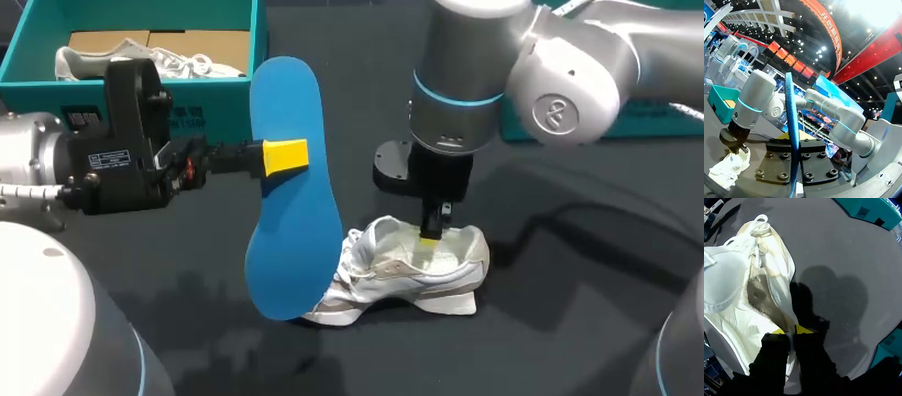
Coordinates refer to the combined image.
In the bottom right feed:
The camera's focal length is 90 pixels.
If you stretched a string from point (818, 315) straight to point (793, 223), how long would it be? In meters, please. 0.216 m.
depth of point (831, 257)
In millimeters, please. 160 mm.
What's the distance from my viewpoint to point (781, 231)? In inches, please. 6.2 in.
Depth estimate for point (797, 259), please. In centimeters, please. 15.9 cm.
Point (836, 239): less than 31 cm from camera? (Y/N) Y.
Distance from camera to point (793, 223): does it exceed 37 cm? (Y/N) N.
